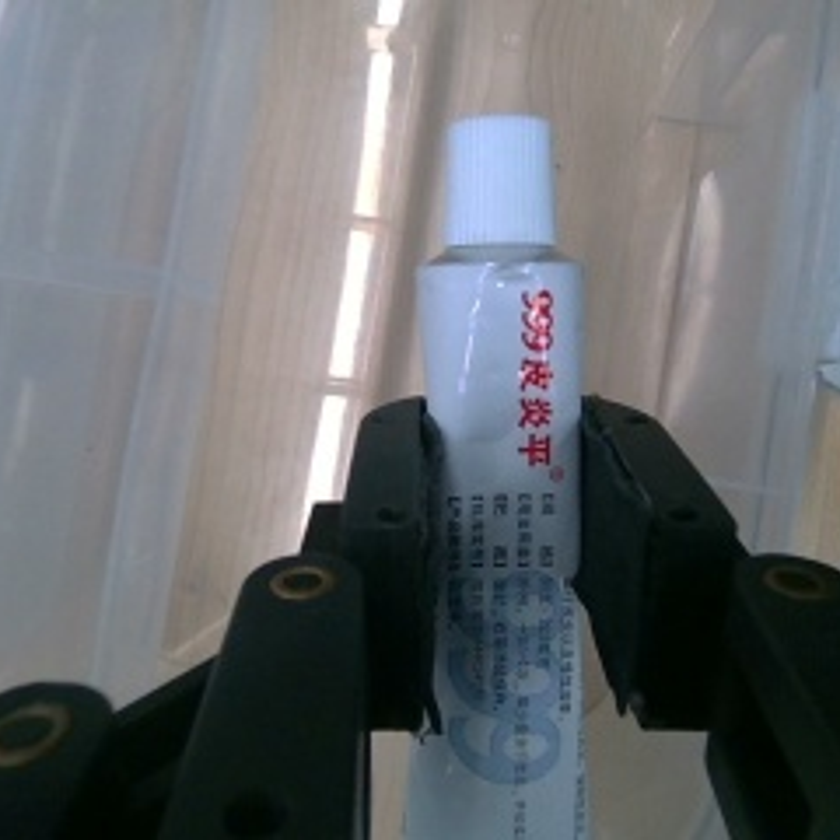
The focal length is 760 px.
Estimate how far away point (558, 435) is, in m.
0.099
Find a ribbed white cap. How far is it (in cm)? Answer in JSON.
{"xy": [498, 173], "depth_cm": 10.1}
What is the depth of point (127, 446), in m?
0.261
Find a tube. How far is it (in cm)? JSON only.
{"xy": [509, 435], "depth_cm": 9.7}
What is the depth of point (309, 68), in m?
0.261
